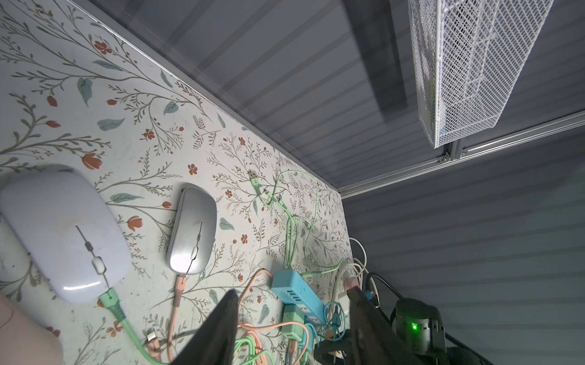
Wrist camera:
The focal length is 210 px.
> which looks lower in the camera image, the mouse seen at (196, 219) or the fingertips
The fingertips are lower in the camera image.
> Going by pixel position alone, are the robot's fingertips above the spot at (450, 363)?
Yes.
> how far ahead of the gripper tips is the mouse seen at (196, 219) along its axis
Approx. 16.0 cm.
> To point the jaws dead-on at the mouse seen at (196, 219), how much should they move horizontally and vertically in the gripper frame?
Move 12.8 cm to the left and 7.7 cm down.
